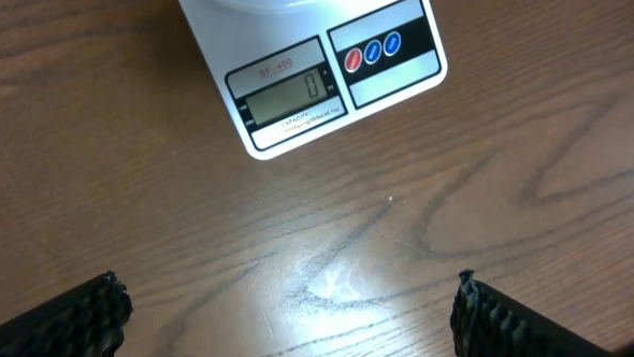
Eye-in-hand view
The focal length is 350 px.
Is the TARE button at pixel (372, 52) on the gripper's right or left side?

right

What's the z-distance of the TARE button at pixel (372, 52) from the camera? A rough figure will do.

0.23 m

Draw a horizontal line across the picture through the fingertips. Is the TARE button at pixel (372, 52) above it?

yes

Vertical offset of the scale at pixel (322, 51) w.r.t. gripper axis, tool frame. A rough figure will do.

up by 0.05 m

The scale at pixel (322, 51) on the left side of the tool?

no

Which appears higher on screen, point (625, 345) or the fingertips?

the fingertips

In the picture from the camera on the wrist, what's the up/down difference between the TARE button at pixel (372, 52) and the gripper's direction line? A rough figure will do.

up by 0.04 m

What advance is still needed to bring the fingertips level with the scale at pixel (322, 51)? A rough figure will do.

0.17 m

